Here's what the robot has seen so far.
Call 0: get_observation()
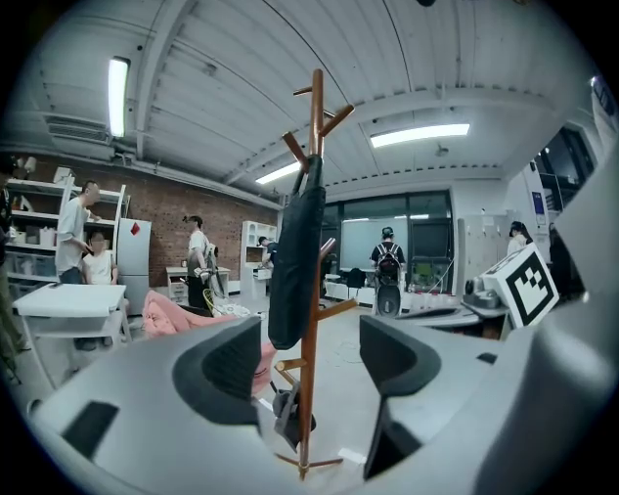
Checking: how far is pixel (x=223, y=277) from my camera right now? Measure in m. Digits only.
2.51
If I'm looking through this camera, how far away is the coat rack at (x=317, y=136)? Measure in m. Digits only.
0.27
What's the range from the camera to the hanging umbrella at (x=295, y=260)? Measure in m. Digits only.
0.20
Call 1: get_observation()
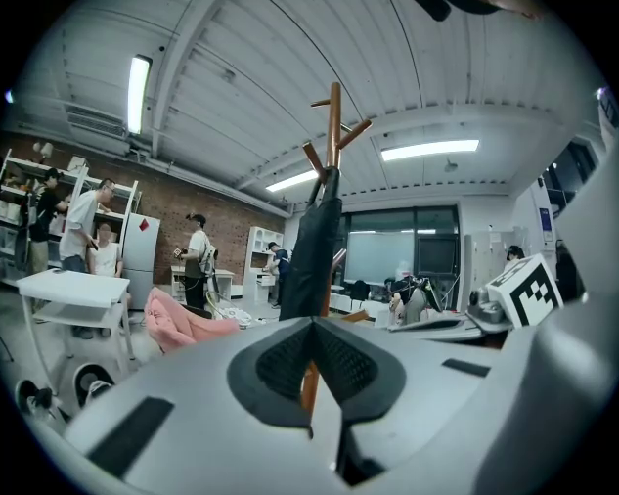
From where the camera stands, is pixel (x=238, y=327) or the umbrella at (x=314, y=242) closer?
umbrella at (x=314, y=242)
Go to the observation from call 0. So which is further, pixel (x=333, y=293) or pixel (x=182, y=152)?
pixel (x=333, y=293)
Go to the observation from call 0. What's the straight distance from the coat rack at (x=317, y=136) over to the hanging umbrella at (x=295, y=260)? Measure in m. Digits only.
0.26
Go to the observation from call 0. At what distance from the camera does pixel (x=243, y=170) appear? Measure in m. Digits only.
2.34
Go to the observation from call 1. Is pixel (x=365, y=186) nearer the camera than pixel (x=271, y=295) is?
Yes
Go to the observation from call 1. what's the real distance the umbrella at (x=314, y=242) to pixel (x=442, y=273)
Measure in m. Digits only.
3.33
